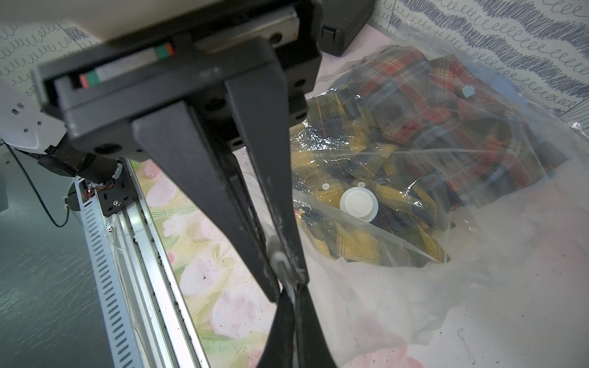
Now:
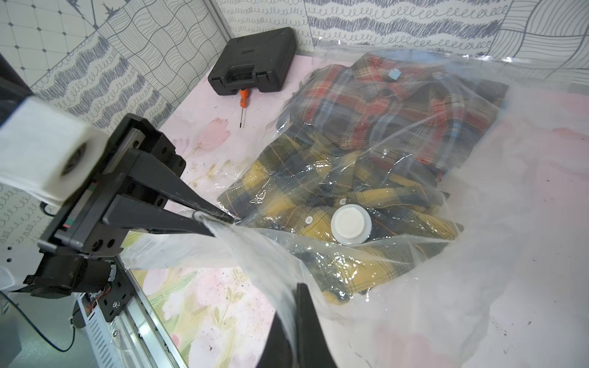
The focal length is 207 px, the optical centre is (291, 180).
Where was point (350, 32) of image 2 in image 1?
[437, 26]
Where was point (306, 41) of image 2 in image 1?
[384, 14]
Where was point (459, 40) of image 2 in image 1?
[545, 87]
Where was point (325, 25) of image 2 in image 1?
[414, 6]
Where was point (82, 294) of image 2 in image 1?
[80, 179]
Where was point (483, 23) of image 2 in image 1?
[581, 81]
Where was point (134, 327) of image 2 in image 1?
[131, 230]
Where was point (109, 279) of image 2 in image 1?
[114, 176]
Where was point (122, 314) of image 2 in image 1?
[121, 214]
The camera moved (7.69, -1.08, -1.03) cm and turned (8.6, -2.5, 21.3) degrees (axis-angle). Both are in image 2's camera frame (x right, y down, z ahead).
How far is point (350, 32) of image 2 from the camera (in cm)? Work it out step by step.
Match in image 1: (437, 26)
Lens distortion: small, but non-square pixels can throw off triangulation
Depth ≈ 52.1 cm
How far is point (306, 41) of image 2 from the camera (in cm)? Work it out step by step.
Match in image 1: (384, 14)
Lens distortion: small, but non-square pixels can throw off triangulation
Depth ≈ 61.9 cm
